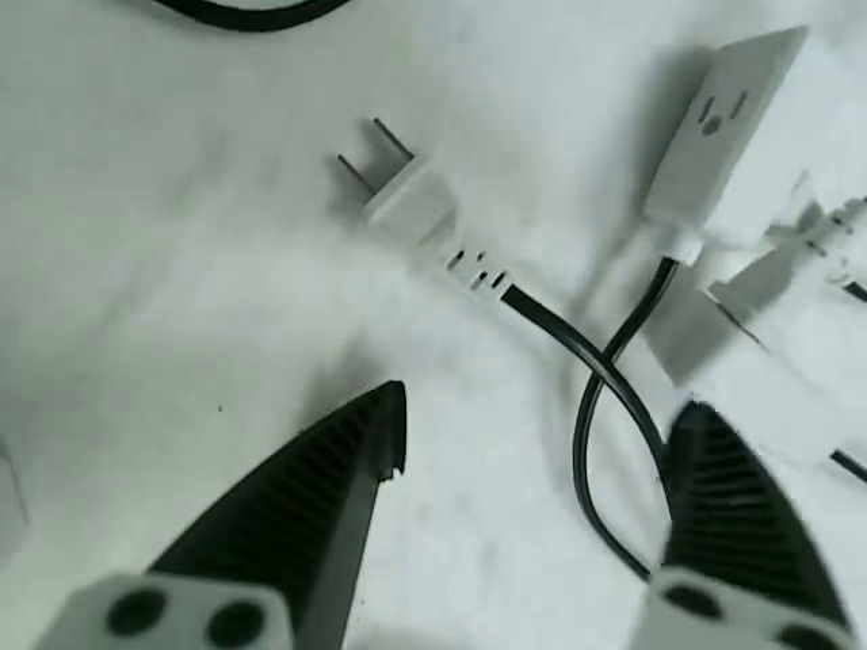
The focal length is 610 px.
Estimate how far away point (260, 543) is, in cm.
8.7
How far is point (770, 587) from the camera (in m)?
0.078
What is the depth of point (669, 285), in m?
0.171
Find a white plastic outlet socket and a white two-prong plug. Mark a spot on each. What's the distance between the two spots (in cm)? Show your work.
White plastic outlet socket: at (751, 136), depth ≈ 14.0 cm
White two-prong plug: at (413, 206), depth ≈ 15.5 cm
Offset in the image plane ≈ 7.8 cm
Depth offset = 15.5 − 14.0 = 1.5 cm
Total distance = √(offset in the image plane² + depth offset²) = √(7.8² + 1.5²) = 7.9 cm
